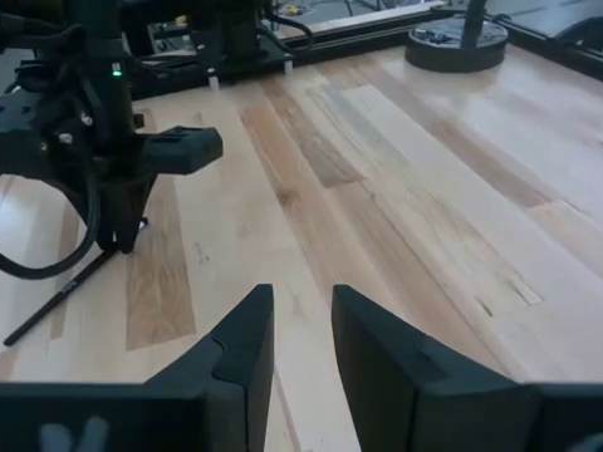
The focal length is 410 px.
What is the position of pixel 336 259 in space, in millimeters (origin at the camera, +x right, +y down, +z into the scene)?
(25, 25, 305)

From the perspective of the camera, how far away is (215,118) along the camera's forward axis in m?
0.486

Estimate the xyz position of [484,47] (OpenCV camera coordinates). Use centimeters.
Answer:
(22.6, -22.3, 52.9)

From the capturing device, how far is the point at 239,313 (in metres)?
0.085

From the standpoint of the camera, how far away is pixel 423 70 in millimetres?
551

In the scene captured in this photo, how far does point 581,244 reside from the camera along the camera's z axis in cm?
30.6

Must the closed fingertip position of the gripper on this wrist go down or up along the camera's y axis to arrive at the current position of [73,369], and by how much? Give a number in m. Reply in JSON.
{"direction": "down", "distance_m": 0.071}

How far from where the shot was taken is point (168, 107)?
0.518 meters

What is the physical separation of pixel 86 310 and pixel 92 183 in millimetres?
91

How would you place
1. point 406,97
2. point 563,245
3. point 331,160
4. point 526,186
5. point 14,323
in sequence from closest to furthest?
1. point 14,323
2. point 563,245
3. point 526,186
4. point 331,160
5. point 406,97

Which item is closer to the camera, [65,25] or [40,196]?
[65,25]

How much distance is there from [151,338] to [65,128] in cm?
14.1

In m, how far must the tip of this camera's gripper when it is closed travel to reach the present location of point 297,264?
0.194

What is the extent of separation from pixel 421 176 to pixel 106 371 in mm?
297

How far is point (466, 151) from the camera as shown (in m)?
0.403

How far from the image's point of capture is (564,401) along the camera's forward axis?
0.124 ft

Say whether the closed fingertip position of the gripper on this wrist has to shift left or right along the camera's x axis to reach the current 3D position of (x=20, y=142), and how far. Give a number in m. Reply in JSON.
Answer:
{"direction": "left", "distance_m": 0.153}

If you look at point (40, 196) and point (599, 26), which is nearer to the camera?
point (40, 196)

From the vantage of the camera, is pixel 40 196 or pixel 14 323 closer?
pixel 14 323

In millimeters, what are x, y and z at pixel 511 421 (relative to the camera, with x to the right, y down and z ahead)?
(21, 19, 42)

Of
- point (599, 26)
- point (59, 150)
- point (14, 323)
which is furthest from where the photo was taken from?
point (599, 26)

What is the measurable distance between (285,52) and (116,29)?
13.63 inches

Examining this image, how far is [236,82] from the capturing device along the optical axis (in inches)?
22.14

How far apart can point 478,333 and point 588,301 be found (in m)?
0.075

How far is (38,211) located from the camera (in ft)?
1.201

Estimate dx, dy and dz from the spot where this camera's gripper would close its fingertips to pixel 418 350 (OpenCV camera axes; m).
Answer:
(0.019, 0.002, -0.039)

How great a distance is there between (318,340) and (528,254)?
0.537 ft
